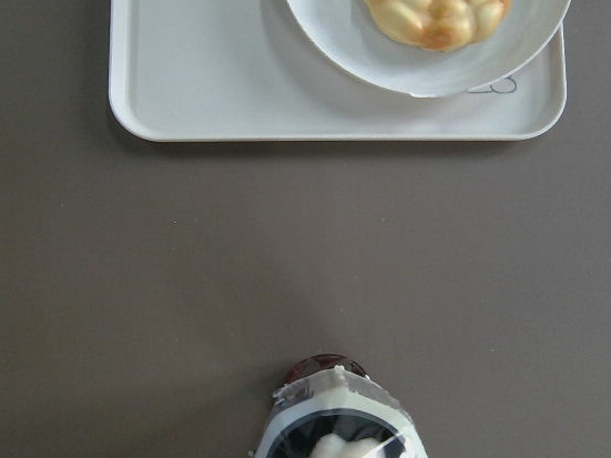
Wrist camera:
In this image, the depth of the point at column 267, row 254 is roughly 35 cm.
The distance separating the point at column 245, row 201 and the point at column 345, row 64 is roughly 12 cm.
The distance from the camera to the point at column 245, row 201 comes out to 35 cm.
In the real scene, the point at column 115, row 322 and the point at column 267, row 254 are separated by 11 cm, point to point.
